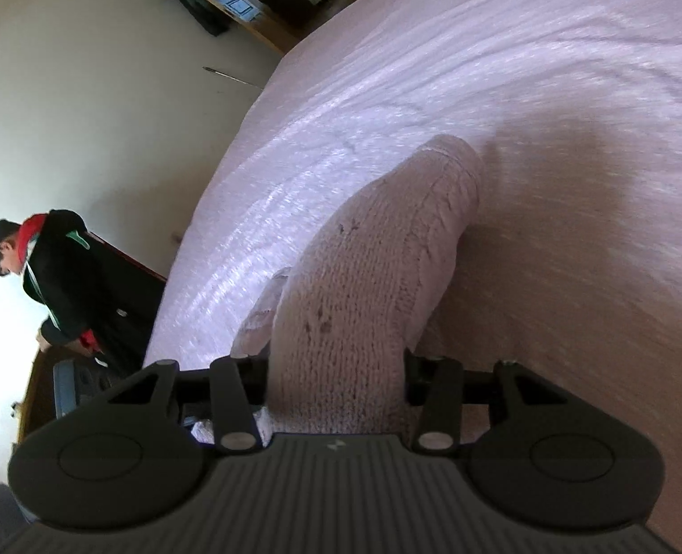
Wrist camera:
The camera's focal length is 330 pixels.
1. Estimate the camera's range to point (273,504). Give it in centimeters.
4.2
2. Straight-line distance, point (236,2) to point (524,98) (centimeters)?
305.7
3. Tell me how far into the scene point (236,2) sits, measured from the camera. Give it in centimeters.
208.4
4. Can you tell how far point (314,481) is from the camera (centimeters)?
4.8
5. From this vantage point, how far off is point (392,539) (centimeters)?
3.6
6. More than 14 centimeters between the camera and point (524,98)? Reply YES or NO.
YES
